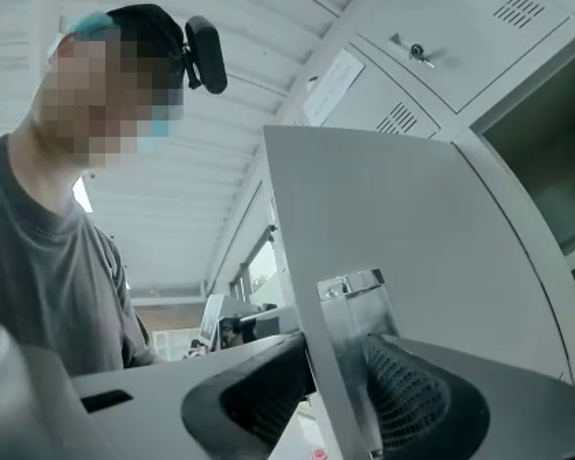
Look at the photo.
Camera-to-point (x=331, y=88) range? 0.49 m from the camera.
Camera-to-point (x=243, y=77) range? 1.39 m from the camera.
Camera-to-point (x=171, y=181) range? 2.14 m from the camera.
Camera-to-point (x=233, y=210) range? 2.60 m from the camera.
